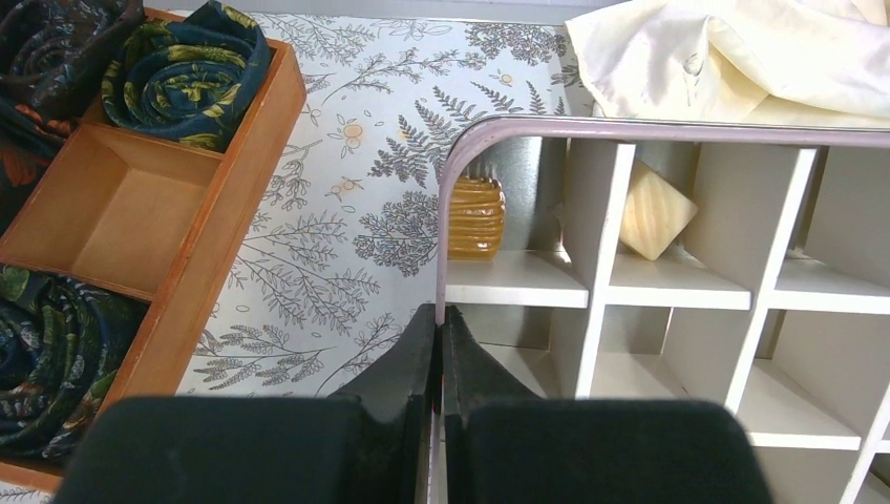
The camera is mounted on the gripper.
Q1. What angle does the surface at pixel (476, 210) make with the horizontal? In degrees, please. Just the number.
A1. 15

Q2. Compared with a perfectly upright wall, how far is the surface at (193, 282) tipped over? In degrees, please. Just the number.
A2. 1

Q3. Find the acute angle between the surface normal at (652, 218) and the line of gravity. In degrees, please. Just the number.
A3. 34

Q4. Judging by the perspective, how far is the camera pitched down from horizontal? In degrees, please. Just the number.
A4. 68

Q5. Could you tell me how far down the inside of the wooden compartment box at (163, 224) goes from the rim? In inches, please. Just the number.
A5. 1.8

